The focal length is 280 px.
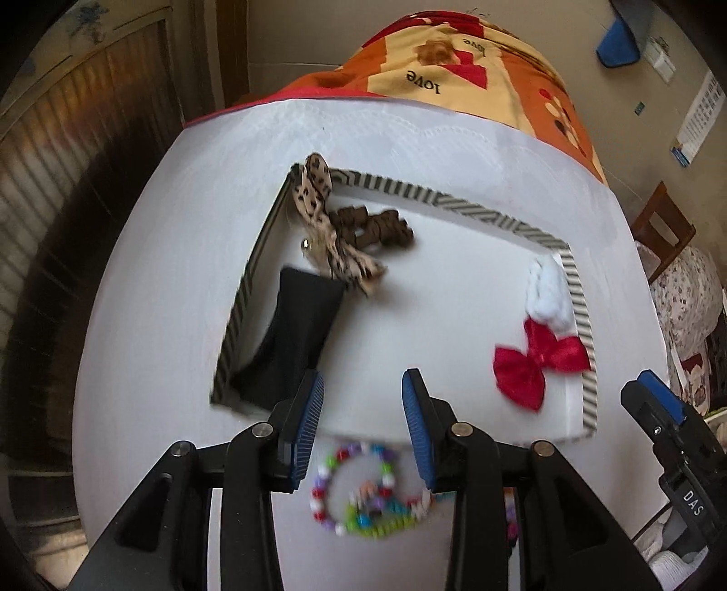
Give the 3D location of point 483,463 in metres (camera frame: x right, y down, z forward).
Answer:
(0.032, 0.043, 0.062)

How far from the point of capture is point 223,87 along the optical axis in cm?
42.2

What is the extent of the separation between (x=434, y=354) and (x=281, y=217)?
0.585 ft

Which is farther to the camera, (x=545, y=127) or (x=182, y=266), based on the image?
(x=545, y=127)

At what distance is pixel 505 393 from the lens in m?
0.21

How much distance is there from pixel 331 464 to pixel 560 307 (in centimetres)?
25.1

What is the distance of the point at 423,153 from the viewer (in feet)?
0.94

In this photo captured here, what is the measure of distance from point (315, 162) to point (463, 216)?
16.1 centimetres

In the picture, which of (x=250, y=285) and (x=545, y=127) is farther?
(x=545, y=127)

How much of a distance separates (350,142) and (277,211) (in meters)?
0.13

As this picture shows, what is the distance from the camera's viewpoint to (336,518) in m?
0.16

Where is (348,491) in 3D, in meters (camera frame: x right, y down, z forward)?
(-0.011, 0.135, 0.170)

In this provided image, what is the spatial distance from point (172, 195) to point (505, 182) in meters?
0.40

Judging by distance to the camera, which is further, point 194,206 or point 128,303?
point 194,206

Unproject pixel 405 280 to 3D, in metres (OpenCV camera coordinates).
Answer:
(0.038, -0.022, 0.247)

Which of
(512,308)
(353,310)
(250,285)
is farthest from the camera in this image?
(512,308)

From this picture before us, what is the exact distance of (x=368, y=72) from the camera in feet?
0.98

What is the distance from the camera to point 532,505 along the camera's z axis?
0.162 ft

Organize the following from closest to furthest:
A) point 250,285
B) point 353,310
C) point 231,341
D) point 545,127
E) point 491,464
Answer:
point 491,464, point 231,341, point 250,285, point 353,310, point 545,127

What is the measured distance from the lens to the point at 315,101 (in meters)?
0.27

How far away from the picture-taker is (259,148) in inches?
10.42

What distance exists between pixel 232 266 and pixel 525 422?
30.1cm

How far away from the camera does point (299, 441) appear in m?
0.07
